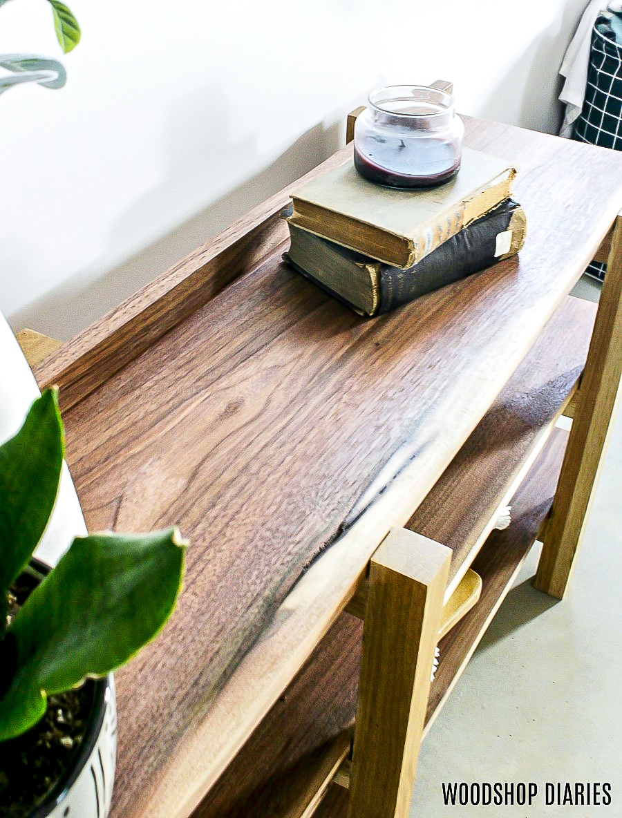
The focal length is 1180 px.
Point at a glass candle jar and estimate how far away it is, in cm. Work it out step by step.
Position in the image: (408, 137)
Opposite edges: (354, 148), (463, 126)
Size in pixels = sqrt((463 - 354)^2 + (148 - 126)^2) = 111 px
Physical size: about 10.1 cm
Distance from the camera = focal length * physical size / size in pixels = 1180 * 10.1 / 111 = 107.4 cm
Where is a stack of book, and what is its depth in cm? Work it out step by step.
Position in the image: (402, 233)
Opposite edges: (284, 256), (523, 212)
Size in pixels = sqrt((523 - 284)^2 + (256 - 212)^2) = 243 px
Physical size: about 21.9 cm
Distance from the camera = focal length * physical size / size in pixels = 1180 * 21.9 / 243 = 106.3 cm
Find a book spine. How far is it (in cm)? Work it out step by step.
Position in the image: (455, 257)
Opposite edges: (378, 305), (524, 219)
Size in pixels = sqrt((524 - 378)^2 + (305 - 219)^2) = 169 px
Physical size: about 15.5 cm
Distance from the camera = focal length * physical size / size in pixels = 1180 * 15.5 / 169 = 108.2 cm
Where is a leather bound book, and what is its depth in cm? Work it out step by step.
Position in the image: (414, 280)
Opposite edges: (303, 274), (524, 241)
Size in pixels = sqrt((524 - 303)^2 + (274 - 241)^2) = 223 px
Physical size: about 20.4 cm
Distance from the camera = focal length * physical size / size in pixels = 1180 * 20.4 / 223 = 107.9 cm
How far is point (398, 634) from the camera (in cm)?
88.2
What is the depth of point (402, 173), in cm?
106.5
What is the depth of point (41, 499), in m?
0.634
